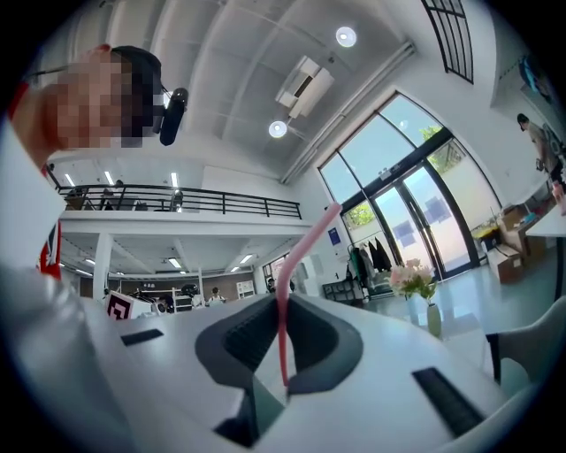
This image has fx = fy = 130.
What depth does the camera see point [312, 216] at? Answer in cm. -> 430.2 cm.
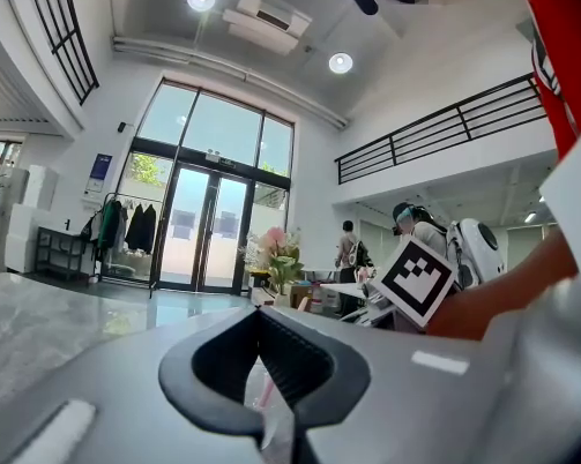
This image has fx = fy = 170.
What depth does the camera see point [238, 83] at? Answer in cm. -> 318.3 cm.
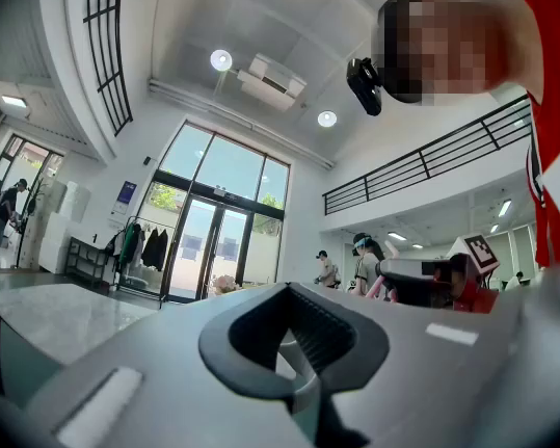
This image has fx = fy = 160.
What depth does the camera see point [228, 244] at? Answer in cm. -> 371.9 cm.
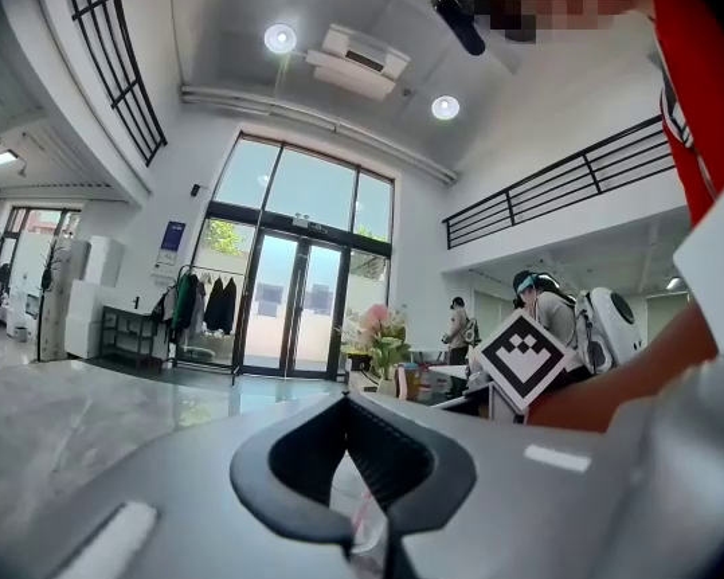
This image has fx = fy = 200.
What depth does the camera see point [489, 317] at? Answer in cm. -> 504.5 cm.
